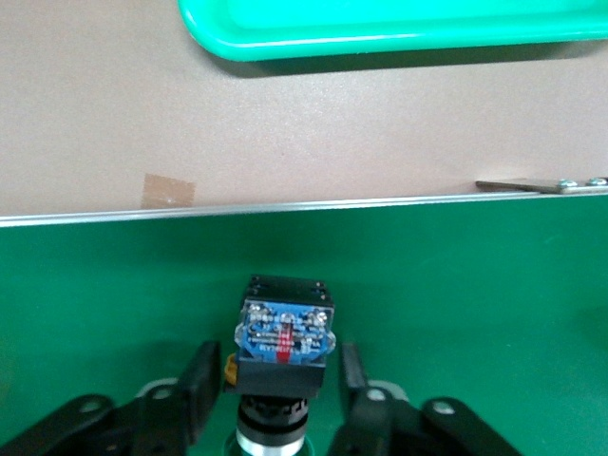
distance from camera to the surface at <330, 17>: 0.202 m.
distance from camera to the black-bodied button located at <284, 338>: 0.120 m.
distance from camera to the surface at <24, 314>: 0.153 m.
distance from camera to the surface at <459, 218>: 0.157 m.
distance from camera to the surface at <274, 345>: 0.120 m.
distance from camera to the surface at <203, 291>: 0.156 m.
